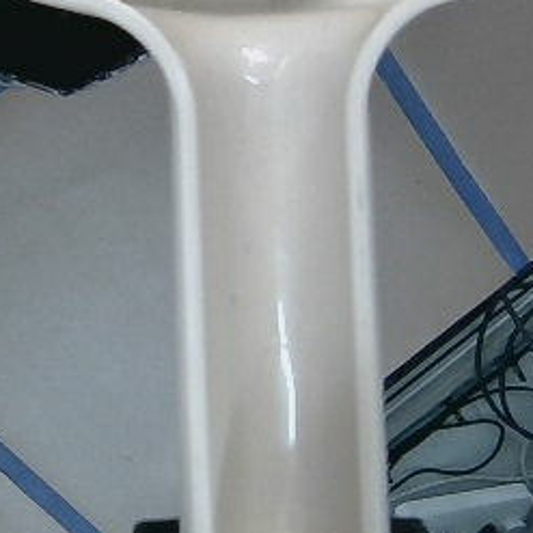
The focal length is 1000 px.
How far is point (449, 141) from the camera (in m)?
0.481
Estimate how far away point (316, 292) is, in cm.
15.9
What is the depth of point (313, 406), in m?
0.156
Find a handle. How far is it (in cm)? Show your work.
Position in the image: (268, 89)
Edge pixels: (182, 377), (378, 372)
Size in pixels = sqrt((378 - 182)^2 + (377 - 372)^2) = 196 px
Real size ≈ 3.0 cm
Distance = focal length * real size / size in pixels = 1000 * 3.0 / 196 = 15.3 cm
